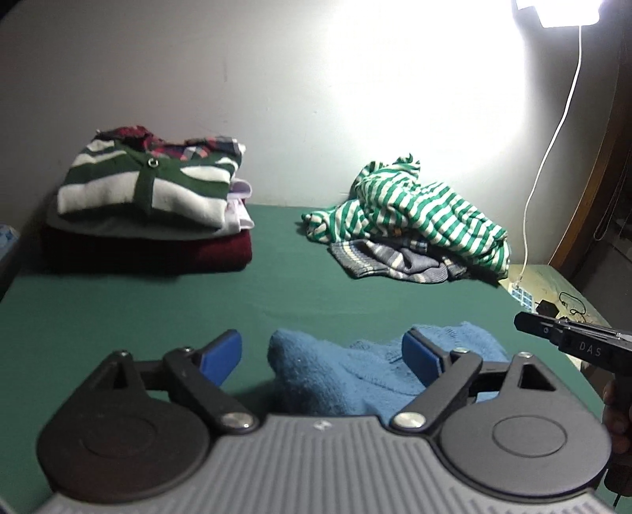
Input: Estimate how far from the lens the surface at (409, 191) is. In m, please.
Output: Around 0.492 metres.
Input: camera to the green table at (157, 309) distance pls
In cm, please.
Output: Around 26.4 centimetres.
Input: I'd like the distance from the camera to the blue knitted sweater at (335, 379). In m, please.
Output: Around 0.165 metres.
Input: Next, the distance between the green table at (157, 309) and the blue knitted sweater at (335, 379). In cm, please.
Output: Around 20.5 centimetres.
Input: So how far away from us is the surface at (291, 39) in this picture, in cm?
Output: Around 37.9 centimetres.
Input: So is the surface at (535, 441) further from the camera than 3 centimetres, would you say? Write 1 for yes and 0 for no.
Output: 1
